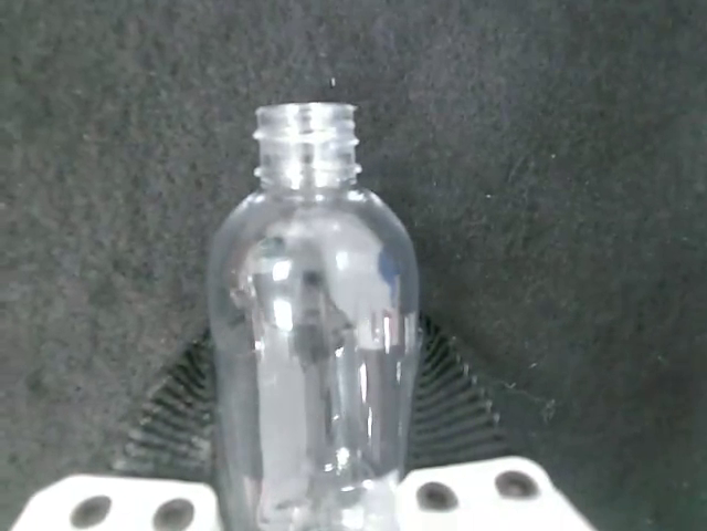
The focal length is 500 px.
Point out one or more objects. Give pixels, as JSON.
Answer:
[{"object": "clear uncapped bottle", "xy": [315, 332]}]

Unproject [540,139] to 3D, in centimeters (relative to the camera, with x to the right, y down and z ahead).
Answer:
(4.6, -2.8, 12.0)

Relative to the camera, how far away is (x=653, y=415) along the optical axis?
13.8cm

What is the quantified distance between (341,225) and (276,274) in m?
0.02

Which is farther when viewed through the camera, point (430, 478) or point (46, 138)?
point (46, 138)

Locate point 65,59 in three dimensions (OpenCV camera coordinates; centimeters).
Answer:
(-6.1, -4.4, 11.0)

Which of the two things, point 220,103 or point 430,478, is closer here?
point 430,478

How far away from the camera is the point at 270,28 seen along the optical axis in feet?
0.36

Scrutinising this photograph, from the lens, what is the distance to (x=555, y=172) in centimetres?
12.2

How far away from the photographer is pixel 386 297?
13.1 cm

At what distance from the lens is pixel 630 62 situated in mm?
118

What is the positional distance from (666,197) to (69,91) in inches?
5.63

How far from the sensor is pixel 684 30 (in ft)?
0.38

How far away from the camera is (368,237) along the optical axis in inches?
5.15

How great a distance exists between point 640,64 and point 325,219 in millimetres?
83

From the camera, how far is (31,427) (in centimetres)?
12.6

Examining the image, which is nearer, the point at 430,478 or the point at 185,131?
the point at 430,478

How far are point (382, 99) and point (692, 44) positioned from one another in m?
0.07
